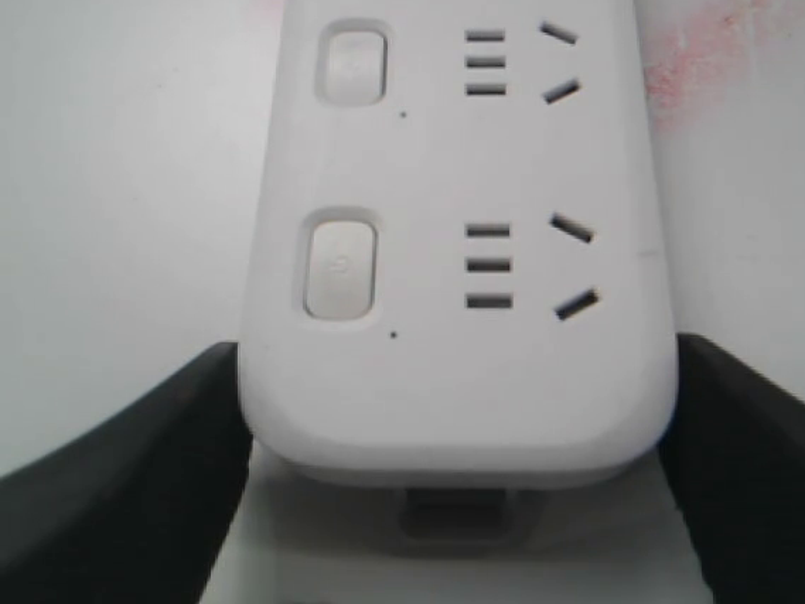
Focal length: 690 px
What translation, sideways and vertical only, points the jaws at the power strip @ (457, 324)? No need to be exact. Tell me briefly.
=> 0 cm to the left and 2 cm up, roughly.
